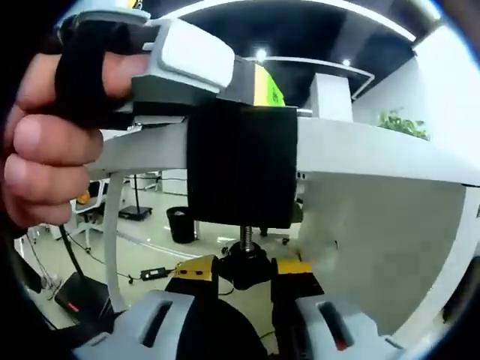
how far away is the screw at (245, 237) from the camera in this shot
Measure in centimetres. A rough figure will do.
About 10 centimetres.
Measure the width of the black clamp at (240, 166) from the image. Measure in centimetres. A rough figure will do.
About 5 centimetres.
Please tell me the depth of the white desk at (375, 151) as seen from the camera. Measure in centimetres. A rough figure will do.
About 5 centimetres.
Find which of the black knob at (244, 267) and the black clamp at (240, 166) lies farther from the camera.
The black knob.
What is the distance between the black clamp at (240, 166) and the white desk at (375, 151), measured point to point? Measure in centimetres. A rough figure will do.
About 6 centimetres.
